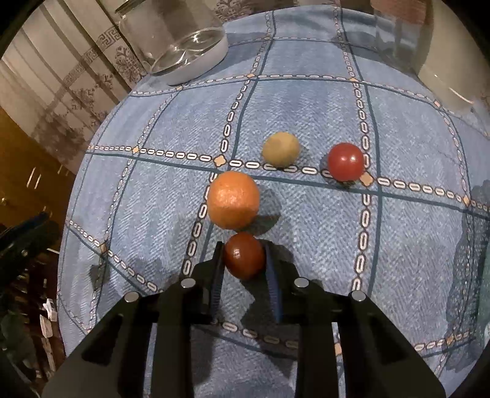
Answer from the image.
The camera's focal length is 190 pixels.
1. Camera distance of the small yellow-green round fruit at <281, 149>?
~5.2 in
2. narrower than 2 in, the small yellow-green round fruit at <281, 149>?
Yes
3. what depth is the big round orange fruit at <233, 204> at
~4.6 in
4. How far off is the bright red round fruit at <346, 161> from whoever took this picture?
~4.4 in
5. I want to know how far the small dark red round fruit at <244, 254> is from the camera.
~4.3 in
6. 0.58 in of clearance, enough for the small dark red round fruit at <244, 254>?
No
